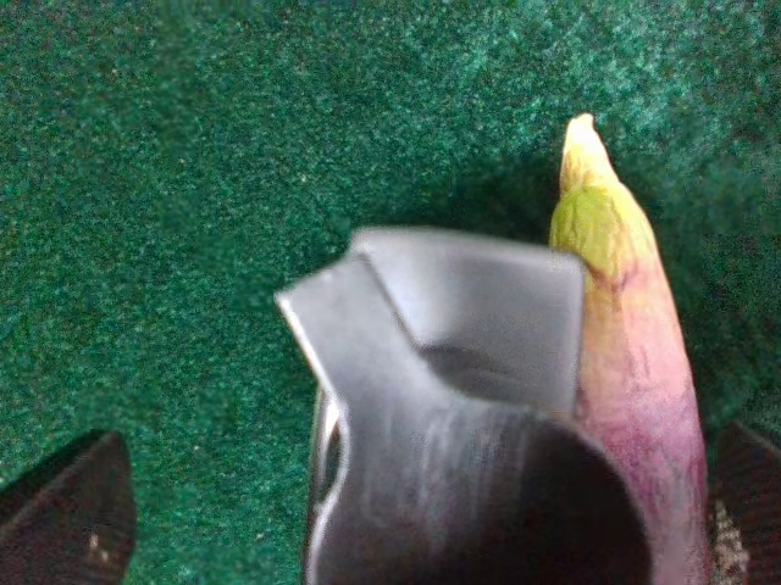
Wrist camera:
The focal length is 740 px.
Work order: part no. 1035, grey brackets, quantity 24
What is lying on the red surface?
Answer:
The surface is green, not red
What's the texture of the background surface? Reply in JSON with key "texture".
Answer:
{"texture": "fuzzy, felt-like"}
Would a move to the left bring the gripper in line with the eggplant @ 635,355? (Y/N)
Answer:
N
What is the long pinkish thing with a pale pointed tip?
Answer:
Looks like an eggplant or similar vegetable
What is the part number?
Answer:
The part number is 1035.
